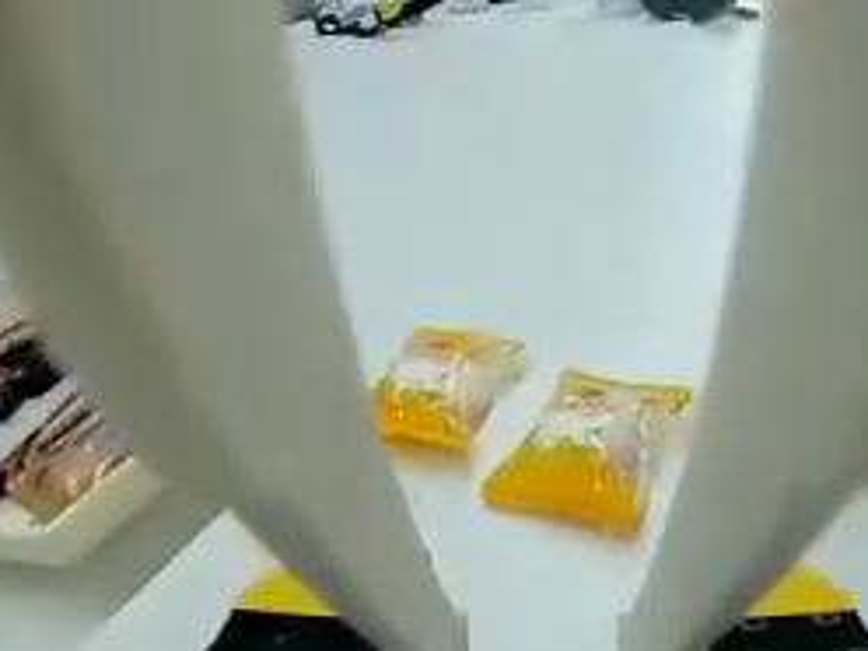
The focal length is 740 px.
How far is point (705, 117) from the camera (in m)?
0.625
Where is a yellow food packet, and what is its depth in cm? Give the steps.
Location: (442, 383)
Edges: (400, 354), (486, 416)
Span in pixels = √((486 − 400)² + (416 − 354)²) = 106 px
True span ≈ 4.0 cm
Distance = focal length × true span ÷ span in pixels = 740 × 4.0 ÷ 106 = 27.9 cm
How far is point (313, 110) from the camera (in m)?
0.721
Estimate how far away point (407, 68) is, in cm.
88.4
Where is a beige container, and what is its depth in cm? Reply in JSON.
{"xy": [54, 547], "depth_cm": 17.0}
